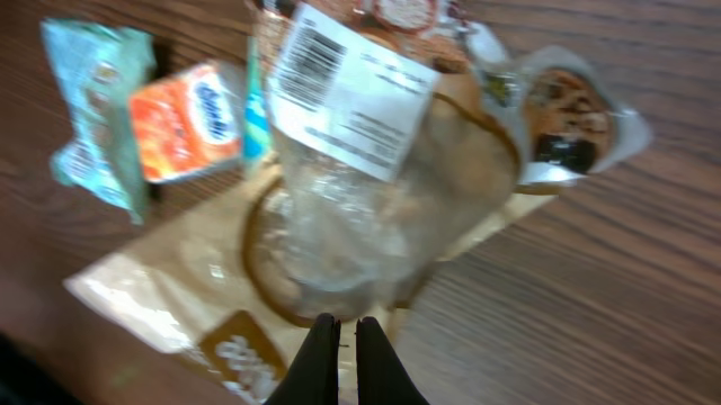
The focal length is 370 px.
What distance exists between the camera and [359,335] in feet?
0.271

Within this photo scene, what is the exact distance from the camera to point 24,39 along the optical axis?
278 millimetres

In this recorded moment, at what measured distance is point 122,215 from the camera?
0.897ft

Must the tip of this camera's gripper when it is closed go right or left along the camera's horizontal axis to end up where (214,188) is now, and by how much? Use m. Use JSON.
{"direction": "left", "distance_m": 0.090}

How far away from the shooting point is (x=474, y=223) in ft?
0.541

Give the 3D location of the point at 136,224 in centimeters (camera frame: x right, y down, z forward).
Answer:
(-16.3, 1.7, 26.8)

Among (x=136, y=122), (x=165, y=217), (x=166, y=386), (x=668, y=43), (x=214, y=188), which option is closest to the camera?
(x=668, y=43)

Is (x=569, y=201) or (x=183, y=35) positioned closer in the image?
(x=569, y=201)

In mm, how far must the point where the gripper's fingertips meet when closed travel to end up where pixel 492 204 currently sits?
94

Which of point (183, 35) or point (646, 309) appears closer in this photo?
point (646, 309)

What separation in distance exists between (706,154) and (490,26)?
95 millimetres

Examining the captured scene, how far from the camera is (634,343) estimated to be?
0.156 meters

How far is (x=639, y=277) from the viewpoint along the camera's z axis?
151 mm

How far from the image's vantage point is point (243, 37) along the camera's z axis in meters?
0.202

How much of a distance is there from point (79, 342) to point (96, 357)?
0.024m

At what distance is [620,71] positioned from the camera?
14.0 centimetres

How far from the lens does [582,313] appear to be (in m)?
0.162

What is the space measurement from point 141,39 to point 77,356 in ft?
1.009

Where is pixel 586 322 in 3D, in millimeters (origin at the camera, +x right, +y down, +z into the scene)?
(103, 54, 162)

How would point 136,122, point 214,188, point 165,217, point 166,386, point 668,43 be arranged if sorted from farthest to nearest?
point 166,386 > point 165,217 > point 214,188 > point 136,122 > point 668,43

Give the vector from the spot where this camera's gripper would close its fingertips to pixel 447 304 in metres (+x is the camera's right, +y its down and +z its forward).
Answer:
(0.046, 0.018, 0.091)

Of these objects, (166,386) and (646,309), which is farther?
(166,386)

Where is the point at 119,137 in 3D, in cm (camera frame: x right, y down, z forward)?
(-14.2, -3.8, 21.7)

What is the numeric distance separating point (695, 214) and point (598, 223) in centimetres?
3.2

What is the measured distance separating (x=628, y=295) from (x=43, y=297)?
456 millimetres

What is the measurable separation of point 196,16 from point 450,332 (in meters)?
0.227

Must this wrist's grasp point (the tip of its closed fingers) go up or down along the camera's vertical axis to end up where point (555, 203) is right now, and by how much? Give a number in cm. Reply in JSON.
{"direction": "up", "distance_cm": 3.4}
